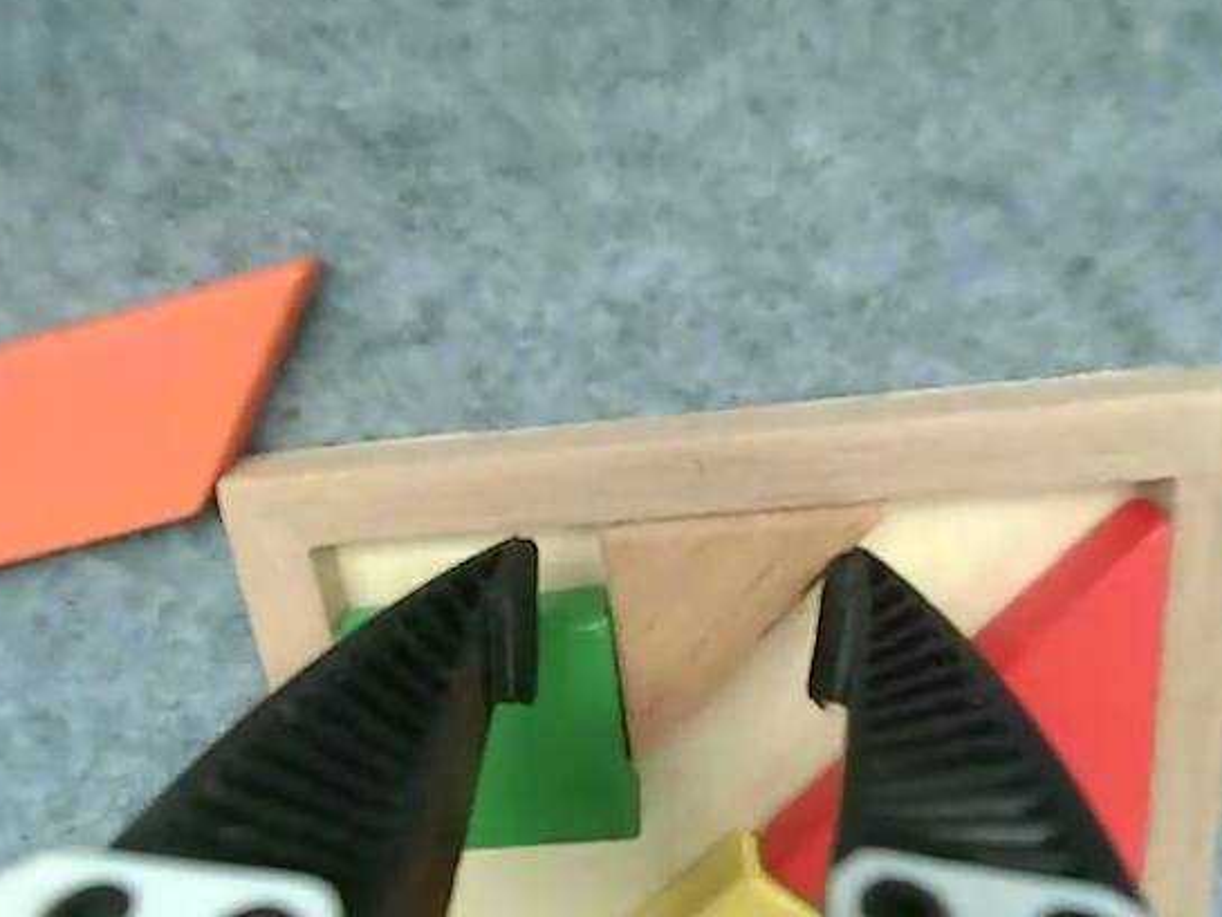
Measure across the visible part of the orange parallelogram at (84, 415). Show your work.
True span ≈ 2.6 cm
Edge pixels: (59, 327), (120, 536)
Span in pixels = √((120 - 59)² + (536 - 327)²) = 218 px
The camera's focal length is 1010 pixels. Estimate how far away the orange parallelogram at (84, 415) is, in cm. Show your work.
Distance from the camera = focal length · true span / span in pixels = 1010 · 2.6 / 218 = 12.0 cm
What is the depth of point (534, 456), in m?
0.12
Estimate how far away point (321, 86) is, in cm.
11.3
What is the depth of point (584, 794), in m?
0.13
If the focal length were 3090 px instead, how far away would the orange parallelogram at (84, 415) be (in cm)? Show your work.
Distance from the camera = focal length · true span / span in pixels = 3090 · 2.6 / 218 = 36.9 cm
